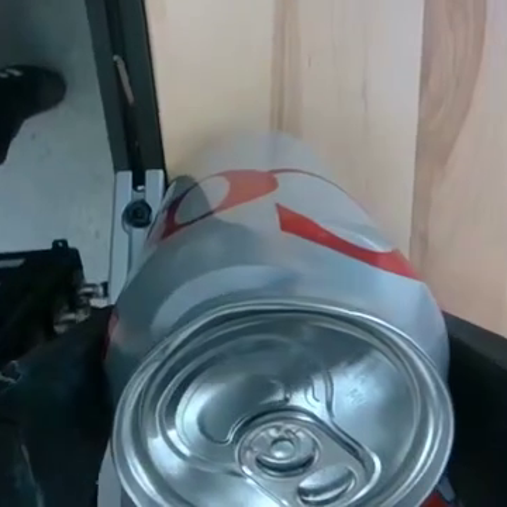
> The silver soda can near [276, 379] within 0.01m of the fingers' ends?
No.
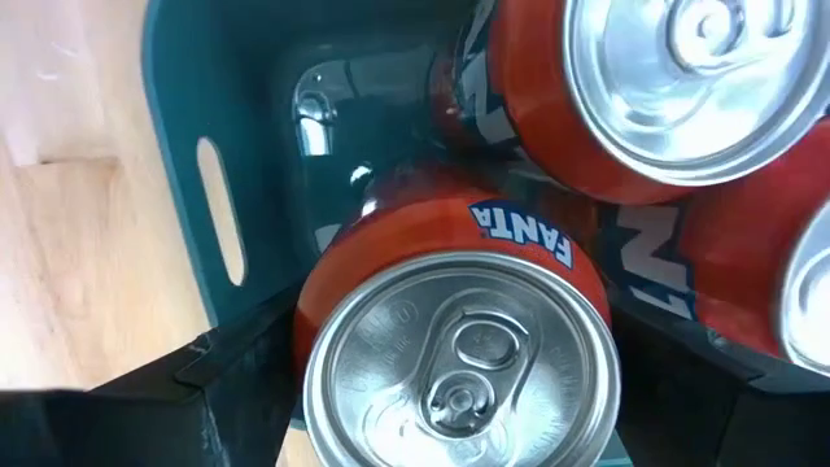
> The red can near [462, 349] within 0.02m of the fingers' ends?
No.
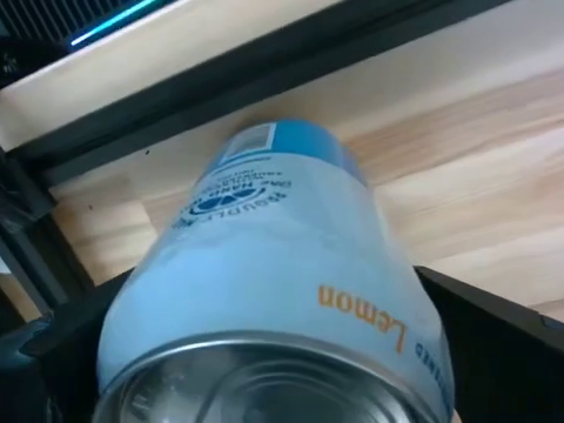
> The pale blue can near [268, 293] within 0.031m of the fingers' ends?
No.
